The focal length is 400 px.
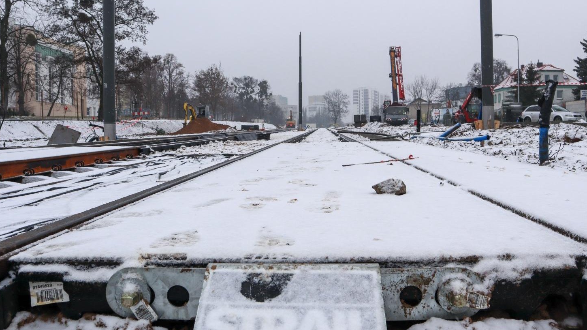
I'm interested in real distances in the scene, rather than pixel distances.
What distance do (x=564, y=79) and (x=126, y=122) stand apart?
61.4 meters

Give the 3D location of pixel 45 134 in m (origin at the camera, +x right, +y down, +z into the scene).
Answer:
(-13.40, -1.66, 21.98)

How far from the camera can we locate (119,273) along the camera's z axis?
1.33 meters

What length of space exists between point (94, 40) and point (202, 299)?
28.6m

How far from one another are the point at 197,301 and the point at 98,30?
28532 mm

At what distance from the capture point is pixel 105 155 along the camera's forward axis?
696 cm

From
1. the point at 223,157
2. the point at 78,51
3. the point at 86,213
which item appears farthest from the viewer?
the point at 78,51

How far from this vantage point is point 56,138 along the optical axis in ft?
38.1

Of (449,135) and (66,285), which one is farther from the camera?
(449,135)

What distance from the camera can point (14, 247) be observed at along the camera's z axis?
157 cm

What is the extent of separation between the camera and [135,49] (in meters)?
26.6

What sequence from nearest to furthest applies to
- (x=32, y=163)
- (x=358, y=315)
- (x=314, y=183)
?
(x=358, y=315) < (x=314, y=183) < (x=32, y=163)

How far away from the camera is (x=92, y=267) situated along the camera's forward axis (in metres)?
1.37

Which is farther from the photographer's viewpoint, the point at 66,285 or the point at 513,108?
the point at 513,108

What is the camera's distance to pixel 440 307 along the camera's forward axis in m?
1.28

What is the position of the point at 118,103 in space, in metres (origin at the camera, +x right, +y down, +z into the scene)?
(-21.85, -7.72, 50.44)

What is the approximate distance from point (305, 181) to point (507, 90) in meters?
63.3

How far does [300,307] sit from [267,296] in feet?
0.35

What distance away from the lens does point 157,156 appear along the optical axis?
8.26 metres

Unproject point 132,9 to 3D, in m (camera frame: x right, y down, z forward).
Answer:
(-10.47, -10.11, 26.27)

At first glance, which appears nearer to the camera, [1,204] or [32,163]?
[1,204]

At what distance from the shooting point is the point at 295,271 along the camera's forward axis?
1260 mm

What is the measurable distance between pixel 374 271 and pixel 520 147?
7.63m
